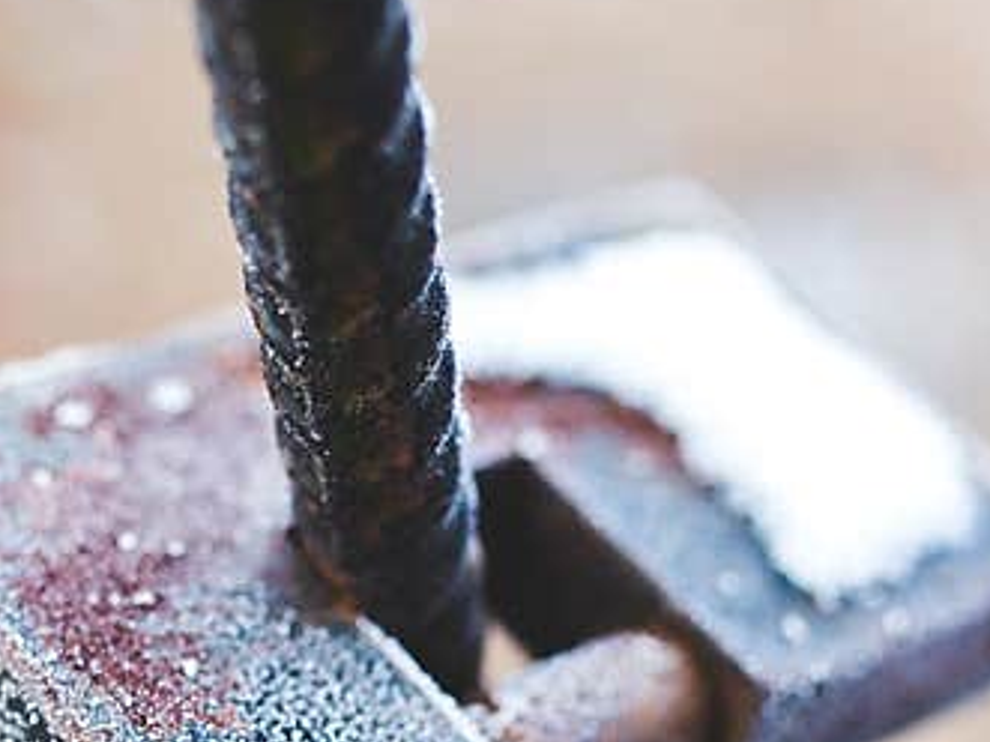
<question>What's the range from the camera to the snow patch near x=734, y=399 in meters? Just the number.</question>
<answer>0.192</answer>
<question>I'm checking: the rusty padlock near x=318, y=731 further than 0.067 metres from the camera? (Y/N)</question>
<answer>Y</answer>
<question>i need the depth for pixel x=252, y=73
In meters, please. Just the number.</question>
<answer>0.136</answer>
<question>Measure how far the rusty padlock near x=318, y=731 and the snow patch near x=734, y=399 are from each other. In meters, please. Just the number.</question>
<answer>0.046</answer>
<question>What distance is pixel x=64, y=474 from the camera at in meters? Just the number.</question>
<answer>0.177</answer>
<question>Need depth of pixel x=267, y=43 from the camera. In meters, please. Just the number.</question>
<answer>0.134</answer>
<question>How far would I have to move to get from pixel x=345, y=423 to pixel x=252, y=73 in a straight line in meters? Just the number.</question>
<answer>0.025</answer>
